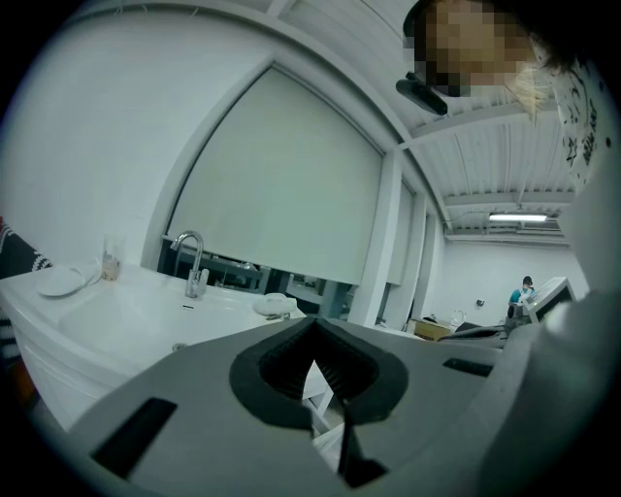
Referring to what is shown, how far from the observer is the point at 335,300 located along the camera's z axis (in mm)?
1657

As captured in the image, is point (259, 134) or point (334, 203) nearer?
point (259, 134)

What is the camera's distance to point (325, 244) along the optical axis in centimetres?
112.7

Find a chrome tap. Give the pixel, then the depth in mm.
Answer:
(192, 283), 458 mm

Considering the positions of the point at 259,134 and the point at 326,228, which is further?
the point at 326,228

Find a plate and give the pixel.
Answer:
(60,282)

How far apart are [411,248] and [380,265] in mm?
1100

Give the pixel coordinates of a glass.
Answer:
[113,257]

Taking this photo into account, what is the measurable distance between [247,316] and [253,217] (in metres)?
0.549

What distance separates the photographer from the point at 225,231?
2.454 feet

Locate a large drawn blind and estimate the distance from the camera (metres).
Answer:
(282, 175), 0.904 metres

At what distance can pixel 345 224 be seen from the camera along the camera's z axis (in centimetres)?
123.8

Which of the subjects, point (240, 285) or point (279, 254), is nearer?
point (279, 254)

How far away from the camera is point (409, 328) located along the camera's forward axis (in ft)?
5.036

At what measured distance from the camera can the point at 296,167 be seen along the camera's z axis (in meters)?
0.954

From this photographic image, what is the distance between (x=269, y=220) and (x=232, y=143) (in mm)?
539

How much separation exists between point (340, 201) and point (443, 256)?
12.665 feet

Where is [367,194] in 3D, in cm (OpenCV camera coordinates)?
(55.9, -52.3, 138.5)

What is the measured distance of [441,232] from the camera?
9.030 ft

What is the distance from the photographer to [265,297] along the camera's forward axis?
2.051ft

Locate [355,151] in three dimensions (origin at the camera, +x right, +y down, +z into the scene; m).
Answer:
(0.433, -0.937, 1.276)
